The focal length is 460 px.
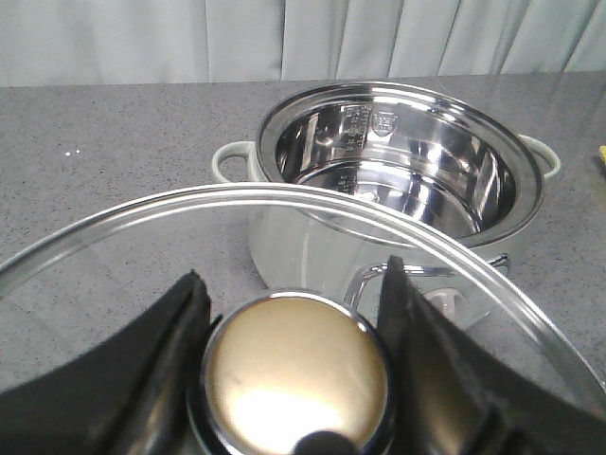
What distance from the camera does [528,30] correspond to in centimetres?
81.2

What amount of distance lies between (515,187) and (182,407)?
0.34m

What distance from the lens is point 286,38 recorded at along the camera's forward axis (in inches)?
28.15

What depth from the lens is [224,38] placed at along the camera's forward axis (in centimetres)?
69.6

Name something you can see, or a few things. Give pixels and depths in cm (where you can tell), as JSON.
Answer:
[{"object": "pot", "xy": [397, 179], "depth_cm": 48.8}, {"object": "glass lid", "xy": [113, 246]}]

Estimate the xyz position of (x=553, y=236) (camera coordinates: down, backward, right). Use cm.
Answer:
(3.3, -52.0, 27.7)

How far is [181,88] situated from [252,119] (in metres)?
0.14

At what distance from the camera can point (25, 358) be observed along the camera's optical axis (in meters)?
0.36

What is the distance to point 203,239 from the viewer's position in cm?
47.2

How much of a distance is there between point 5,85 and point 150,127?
23.9cm

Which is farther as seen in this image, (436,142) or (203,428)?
(436,142)

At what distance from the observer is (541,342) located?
16.7cm

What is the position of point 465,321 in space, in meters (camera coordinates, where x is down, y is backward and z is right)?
(0.078, -0.317, 0.110)

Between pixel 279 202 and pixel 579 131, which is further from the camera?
pixel 579 131

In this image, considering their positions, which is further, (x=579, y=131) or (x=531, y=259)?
(x=579, y=131)

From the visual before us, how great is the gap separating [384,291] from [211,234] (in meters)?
0.38

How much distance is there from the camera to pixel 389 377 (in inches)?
3.84

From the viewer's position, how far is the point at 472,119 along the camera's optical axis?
0.44 meters
